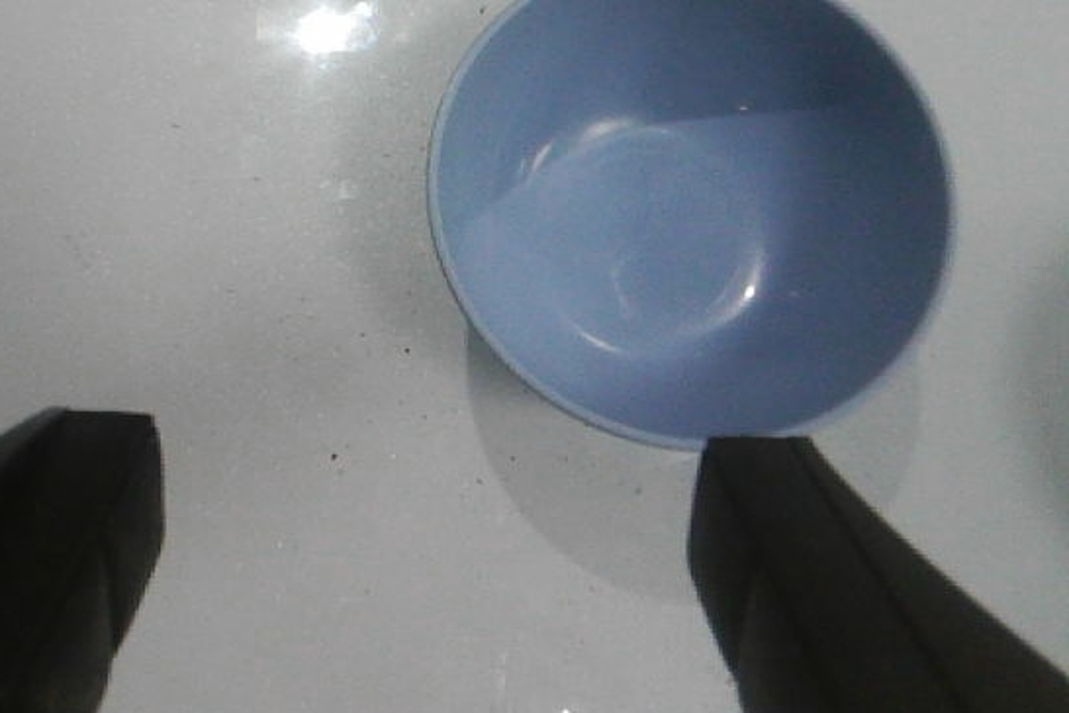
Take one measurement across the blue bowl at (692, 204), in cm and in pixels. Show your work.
Actual span ≈ 13.4 cm
Opposite edges: (505, 14), (872, 381)
Apparent span = sqrt((872 - 505)^2 + (381 - 14)^2) = 519 px
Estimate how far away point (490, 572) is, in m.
0.28
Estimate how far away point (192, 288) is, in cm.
29.8
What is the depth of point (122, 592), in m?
0.10
